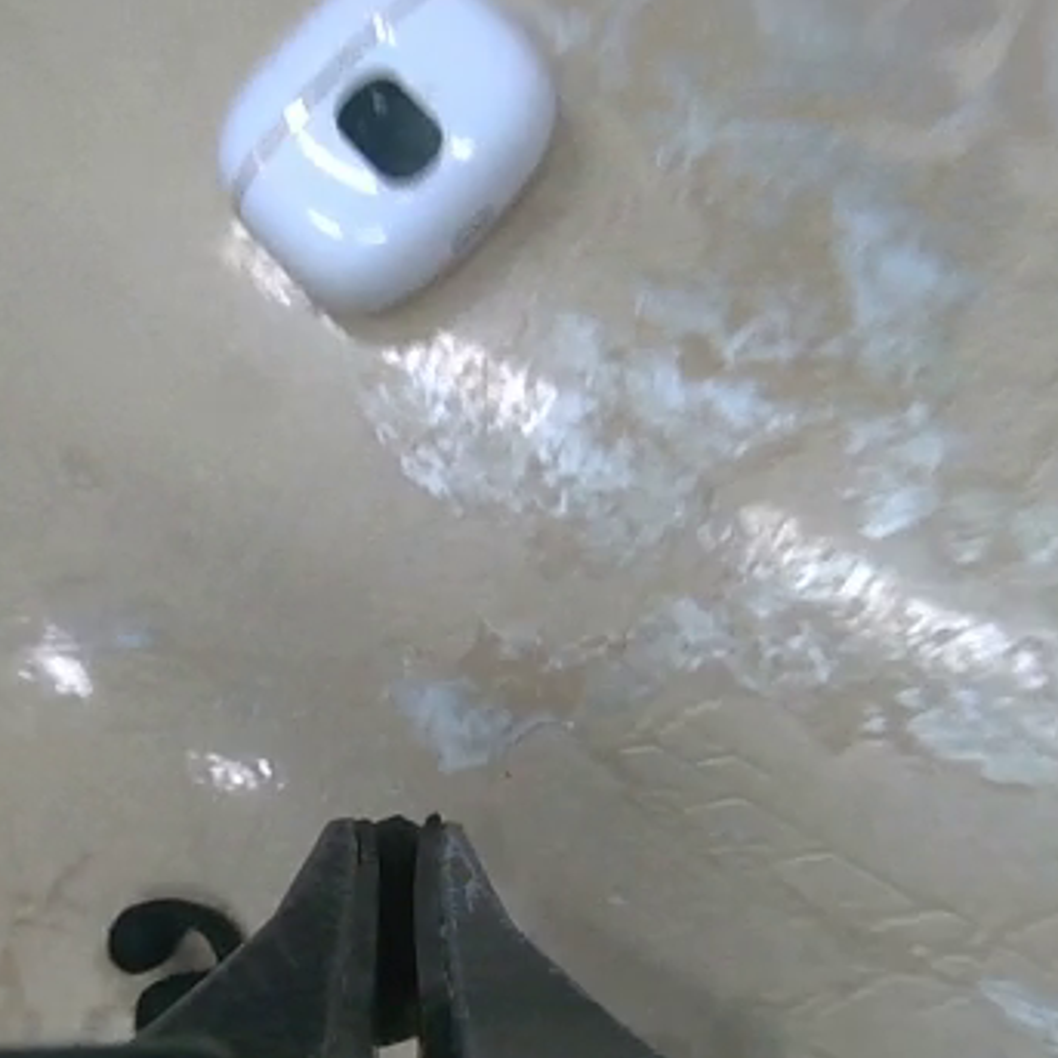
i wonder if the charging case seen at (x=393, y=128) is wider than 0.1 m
Nope.
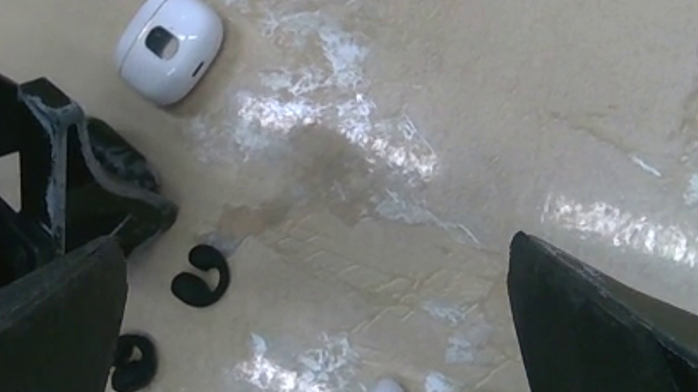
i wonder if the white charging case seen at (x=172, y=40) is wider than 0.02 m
Yep.
